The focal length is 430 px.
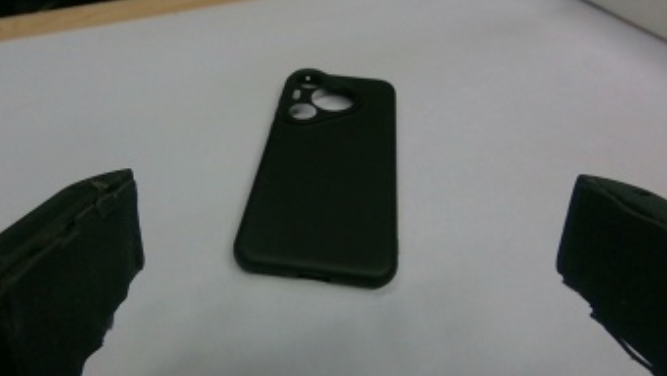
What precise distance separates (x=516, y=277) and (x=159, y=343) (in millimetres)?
166

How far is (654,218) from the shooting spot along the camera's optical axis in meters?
0.074

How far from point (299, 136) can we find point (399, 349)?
0.132 m

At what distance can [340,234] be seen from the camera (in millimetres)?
209

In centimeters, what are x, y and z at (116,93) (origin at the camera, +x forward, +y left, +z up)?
(29.0, 15.3, 6.7)

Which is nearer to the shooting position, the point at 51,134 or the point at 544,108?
the point at 51,134

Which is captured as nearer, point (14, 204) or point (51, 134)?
point (14, 204)

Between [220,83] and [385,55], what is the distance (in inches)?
5.30

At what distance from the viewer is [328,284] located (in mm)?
200

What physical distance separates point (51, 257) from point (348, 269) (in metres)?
0.146

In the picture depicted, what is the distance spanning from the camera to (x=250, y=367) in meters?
0.173

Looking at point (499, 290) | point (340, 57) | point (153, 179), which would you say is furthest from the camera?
point (340, 57)

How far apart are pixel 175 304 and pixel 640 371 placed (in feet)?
0.651

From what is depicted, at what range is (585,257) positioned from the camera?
0.287 feet

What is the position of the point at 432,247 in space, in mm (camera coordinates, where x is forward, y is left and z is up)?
(219, -50, -30)

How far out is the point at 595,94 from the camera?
324mm

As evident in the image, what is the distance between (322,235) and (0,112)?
0.775 feet

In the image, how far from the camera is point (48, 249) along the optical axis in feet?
0.198

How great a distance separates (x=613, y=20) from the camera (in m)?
0.415

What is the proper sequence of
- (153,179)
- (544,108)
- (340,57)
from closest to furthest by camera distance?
1. (153,179)
2. (544,108)
3. (340,57)

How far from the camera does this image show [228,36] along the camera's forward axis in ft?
1.161

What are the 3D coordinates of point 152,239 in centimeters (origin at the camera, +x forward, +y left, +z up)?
(21.0, 9.1, -2.6)

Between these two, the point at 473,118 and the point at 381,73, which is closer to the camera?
the point at 473,118
